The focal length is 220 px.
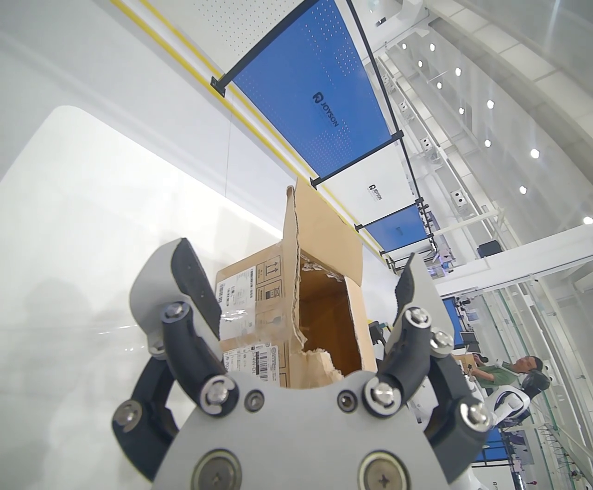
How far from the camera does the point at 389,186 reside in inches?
118.81

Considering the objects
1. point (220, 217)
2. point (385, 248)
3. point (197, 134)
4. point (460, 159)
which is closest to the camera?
point (220, 217)

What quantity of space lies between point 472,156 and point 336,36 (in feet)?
27.489

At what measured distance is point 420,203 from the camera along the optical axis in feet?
11.302

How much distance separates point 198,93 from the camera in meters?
1.591

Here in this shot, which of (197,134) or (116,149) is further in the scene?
(197,134)

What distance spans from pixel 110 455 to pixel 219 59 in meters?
2.185

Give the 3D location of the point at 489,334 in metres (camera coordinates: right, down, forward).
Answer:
(6.010, 2.880, 6.755)

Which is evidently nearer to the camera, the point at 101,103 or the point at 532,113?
the point at 101,103

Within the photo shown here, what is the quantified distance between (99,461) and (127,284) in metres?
0.190

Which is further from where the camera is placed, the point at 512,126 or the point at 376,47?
the point at 376,47

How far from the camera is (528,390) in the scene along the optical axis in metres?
1.888

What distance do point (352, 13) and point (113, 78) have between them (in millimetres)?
1569

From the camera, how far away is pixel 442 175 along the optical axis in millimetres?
7508

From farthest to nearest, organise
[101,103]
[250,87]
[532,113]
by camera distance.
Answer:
[532,113]
[250,87]
[101,103]

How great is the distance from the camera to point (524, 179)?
622.3cm

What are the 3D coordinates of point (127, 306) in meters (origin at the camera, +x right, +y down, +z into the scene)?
(-0.224, 0.078, 0.274)

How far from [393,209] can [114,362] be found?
374.0cm

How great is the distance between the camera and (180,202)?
15.70 inches

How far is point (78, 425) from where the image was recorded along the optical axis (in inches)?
7.74

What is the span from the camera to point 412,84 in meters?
8.261

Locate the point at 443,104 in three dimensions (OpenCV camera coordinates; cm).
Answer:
(526.0, -521.2, 788.0)

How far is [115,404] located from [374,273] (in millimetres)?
4173
